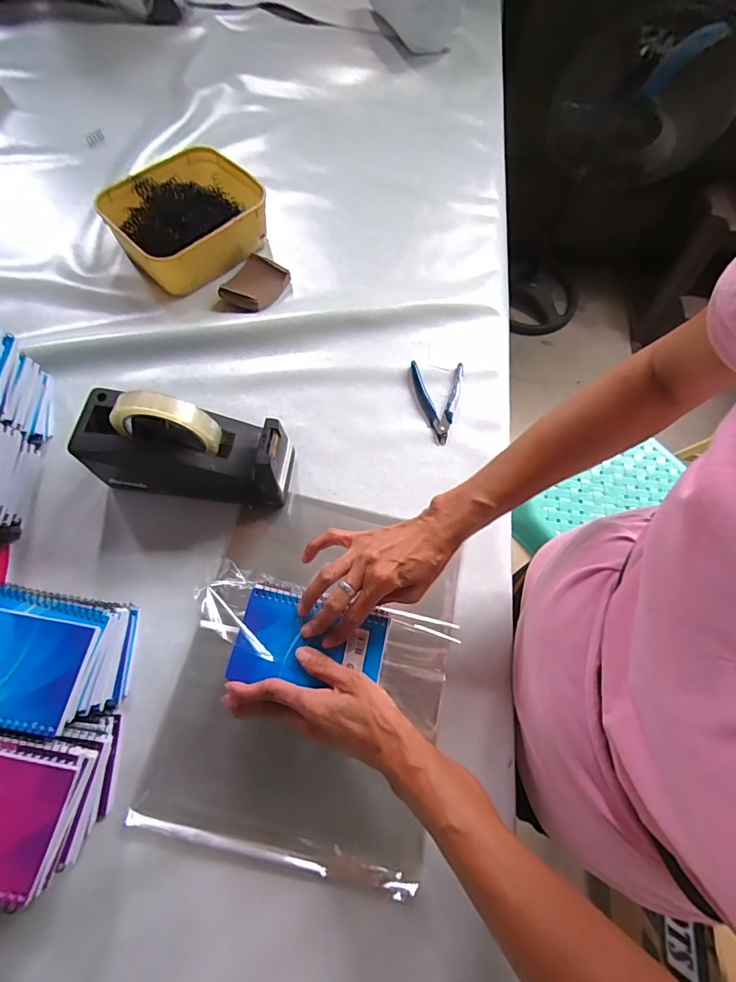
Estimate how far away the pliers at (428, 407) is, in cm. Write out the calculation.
Edges: (412, 361), (444, 445)
Real size parallel to the image plane ≈ 11.6 cm
Size in pixels = sqrt((444 - 412)^2 + (445 - 361)^2) = 90 px
Focal length ≈ 440 px
Distance = focal length * real size / size in pixels = 440 * 11.6 / 90 = 56.7 cm
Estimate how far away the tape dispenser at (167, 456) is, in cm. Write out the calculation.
Edges: (72, 432), (291, 473)
Real size parallel to the image plane ≈ 23.3 cm
Size in pixels = sqrt((291 - 72)^2 + (473 - 432)^2) = 223 px
Distance = focal length * real size / size in pixels = 440 * 23.3 / 223 = 46.0 cm
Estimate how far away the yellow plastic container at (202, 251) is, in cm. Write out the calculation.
Edges: (126, 256), (252, 175)
Real size parallel to the image plane ≈ 21.3 cm
Size in pixels = sqrt((252 - 126)^2 + (256 - 175)^2) = 150 px
Distance = focal length * real size / size in pixels = 440 * 21.3 / 150 = 62.5 cm
